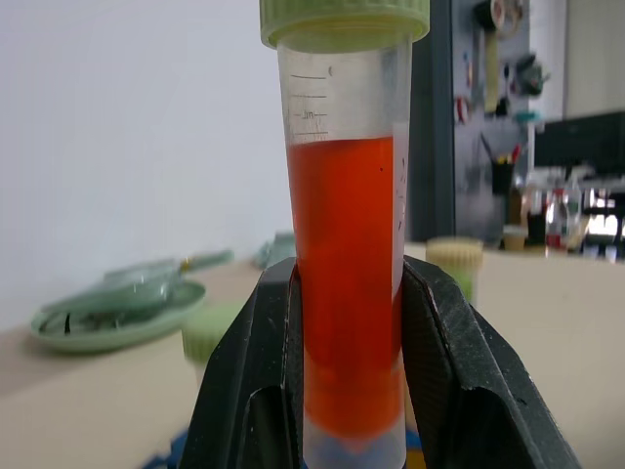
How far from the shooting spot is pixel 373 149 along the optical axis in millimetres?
73

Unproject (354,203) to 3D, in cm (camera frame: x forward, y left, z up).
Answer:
(7.5, -0.8, 0.7)

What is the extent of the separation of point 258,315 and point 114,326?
414 millimetres

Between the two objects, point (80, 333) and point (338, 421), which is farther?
point (80, 333)

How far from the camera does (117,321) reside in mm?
423

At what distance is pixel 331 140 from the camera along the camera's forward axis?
0.073m

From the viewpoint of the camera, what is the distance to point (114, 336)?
0.391 meters

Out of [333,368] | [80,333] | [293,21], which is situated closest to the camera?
[293,21]

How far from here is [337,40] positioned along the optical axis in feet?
0.221

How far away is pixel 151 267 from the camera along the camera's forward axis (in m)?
0.493

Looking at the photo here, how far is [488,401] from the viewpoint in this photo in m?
0.056

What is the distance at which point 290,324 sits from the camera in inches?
2.77

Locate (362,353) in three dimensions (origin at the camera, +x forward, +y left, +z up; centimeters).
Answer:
(8.4, -1.0, -2.5)

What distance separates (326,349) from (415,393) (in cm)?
2.1

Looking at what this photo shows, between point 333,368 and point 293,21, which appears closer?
point 293,21

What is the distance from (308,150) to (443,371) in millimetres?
47

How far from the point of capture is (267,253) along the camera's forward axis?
69.0cm

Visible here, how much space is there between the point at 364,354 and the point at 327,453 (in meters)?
0.031

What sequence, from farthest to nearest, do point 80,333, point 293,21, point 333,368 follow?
point 80,333 > point 333,368 > point 293,21

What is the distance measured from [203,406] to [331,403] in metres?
0.041

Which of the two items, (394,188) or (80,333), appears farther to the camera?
(80,333)

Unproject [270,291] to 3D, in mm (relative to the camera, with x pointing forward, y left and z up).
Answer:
(78, 9, -10)
